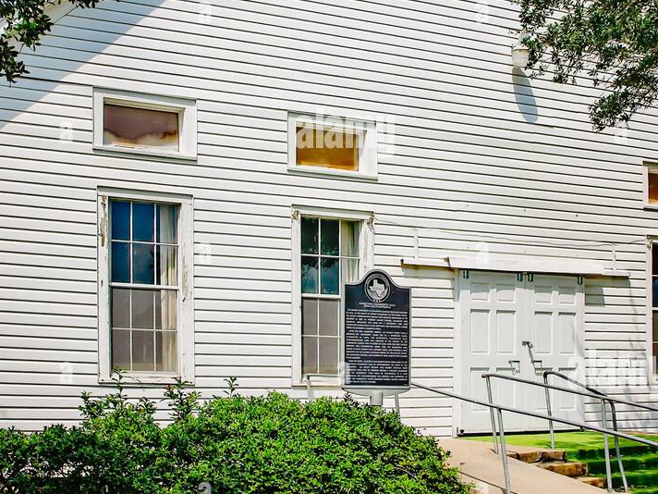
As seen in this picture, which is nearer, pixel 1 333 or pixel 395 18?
pixel 1 333

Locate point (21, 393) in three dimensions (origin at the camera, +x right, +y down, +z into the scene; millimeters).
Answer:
(-3174, 1507, 11548)

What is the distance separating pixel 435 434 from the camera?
1374 cm

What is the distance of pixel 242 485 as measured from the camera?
10.0 m

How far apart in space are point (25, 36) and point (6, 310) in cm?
335

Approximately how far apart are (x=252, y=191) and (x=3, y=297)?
3056 mm

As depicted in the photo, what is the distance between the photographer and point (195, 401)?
12177mm

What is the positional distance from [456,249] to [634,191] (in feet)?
11.1

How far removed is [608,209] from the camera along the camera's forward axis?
615 inches

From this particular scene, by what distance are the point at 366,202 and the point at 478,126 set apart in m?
2.08

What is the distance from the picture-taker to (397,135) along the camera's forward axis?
545 inches

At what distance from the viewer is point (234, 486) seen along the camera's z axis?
9948mm

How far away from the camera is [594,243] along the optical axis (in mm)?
15445

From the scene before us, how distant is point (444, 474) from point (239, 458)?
7.86 ft

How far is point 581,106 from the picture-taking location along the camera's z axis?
15.4m

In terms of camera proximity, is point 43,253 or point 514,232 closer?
point 43,253

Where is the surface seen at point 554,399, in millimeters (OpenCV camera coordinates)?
(3030, 2032, 14883)

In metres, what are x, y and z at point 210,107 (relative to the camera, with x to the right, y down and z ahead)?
(-1.37, -1.61, 12.68)

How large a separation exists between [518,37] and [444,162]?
2.22 m

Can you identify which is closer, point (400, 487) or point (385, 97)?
point (400, 487)

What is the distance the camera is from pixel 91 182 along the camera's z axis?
12010 millimetres
